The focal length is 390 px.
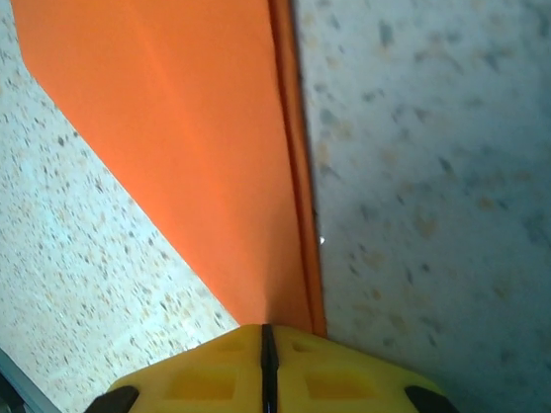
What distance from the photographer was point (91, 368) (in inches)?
7.36

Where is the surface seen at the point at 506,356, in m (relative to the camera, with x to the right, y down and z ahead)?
(0.036, 0.023, 0.061)

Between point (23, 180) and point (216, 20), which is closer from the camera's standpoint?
point (216, 20)

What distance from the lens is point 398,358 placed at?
0.074m

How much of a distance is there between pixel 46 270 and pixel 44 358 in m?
0.093

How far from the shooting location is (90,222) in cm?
13.7

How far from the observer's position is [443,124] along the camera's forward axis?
56 mm

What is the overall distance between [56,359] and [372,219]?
0.743 ft

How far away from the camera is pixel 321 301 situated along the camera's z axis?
81 mm

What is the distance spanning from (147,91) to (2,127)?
11.2cm

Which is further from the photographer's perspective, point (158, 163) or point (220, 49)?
point (158, 163)

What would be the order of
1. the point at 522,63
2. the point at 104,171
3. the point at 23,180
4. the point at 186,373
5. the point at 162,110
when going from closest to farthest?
the point at 522,63
the point at 186,373
the point at 162,110
the point at 104,171
the point at 23,180

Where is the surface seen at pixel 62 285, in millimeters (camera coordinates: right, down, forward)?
(-98, 36, 175)

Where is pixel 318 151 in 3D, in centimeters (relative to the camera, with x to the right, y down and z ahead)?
(0.8, -1.0, 7.0)

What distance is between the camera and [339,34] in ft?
0.200

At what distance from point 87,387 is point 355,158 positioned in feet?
0.668

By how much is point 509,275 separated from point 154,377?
0.058m

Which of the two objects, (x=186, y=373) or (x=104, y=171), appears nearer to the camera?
(x=186, y=373)

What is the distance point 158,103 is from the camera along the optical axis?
0.089 meters

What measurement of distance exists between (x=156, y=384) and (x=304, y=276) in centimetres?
3.4

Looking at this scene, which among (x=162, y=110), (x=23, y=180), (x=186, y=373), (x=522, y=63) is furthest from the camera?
(x=23, y=180)

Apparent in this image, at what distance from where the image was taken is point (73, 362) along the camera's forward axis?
0.660 feet

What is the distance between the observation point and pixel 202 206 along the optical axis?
9.2cm
